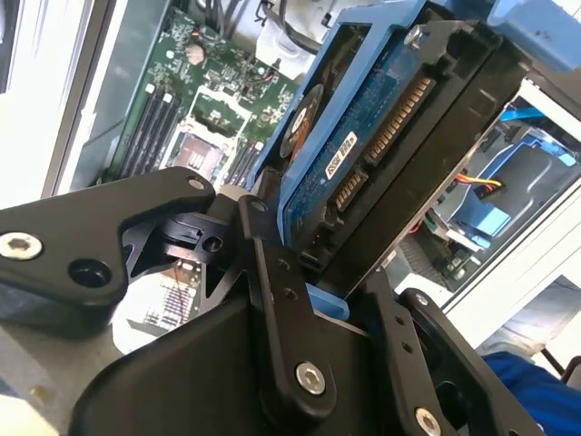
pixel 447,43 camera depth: 82 millimetres
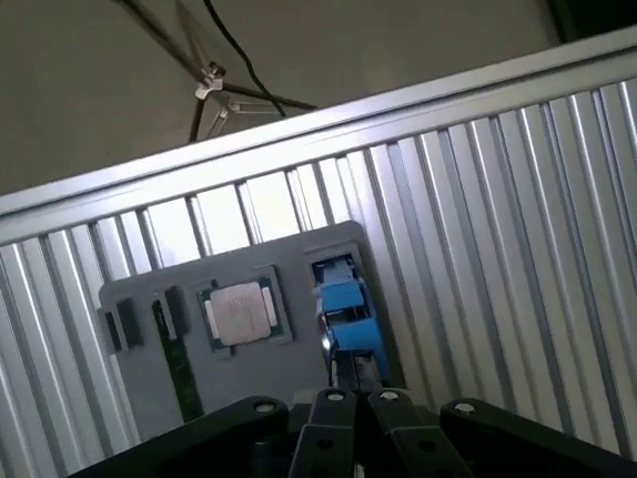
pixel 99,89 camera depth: 1137 millimetres
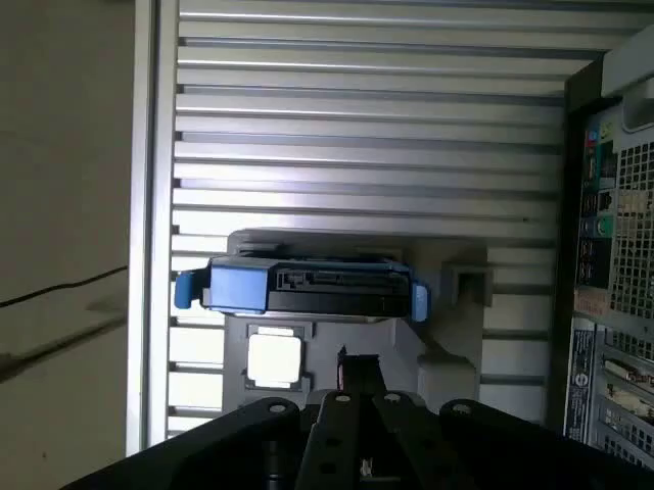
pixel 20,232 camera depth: 1158 millimetres
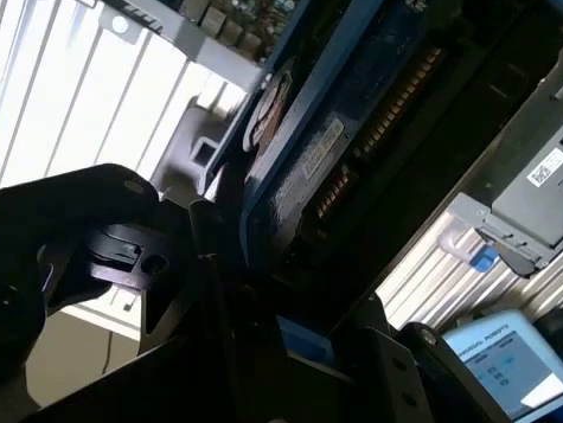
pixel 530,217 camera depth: 341 millimetres
